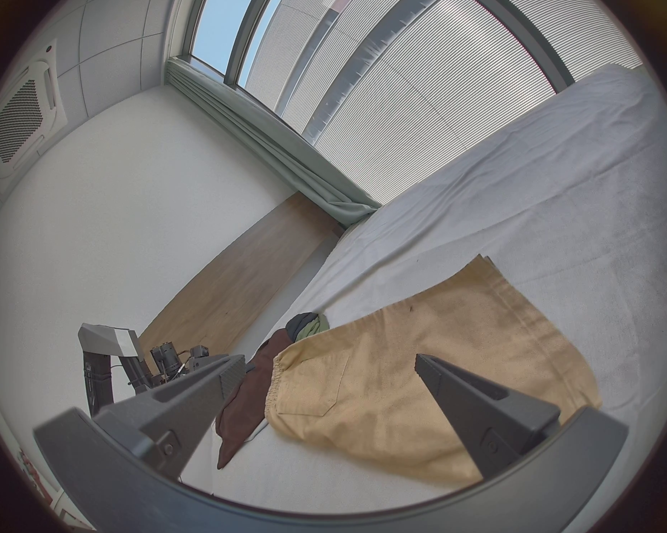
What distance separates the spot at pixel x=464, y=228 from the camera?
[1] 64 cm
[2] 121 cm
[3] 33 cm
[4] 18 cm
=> 3
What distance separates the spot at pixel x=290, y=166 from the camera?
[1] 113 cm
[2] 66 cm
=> 1
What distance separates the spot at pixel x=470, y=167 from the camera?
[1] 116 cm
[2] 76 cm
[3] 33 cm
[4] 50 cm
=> 4
